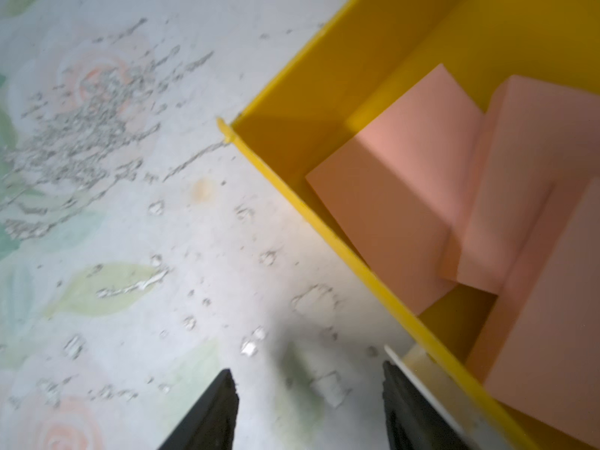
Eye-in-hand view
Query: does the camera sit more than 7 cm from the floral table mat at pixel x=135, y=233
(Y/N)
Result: Y
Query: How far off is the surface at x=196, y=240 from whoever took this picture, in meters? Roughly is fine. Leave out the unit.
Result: 0.13
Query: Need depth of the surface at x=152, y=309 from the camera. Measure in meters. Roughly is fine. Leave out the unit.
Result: 0.13
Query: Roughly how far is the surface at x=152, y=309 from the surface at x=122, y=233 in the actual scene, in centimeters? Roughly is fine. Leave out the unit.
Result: 4
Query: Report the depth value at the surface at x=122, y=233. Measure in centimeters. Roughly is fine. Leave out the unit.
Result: 14
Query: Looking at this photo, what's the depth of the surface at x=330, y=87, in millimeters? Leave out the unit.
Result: 99
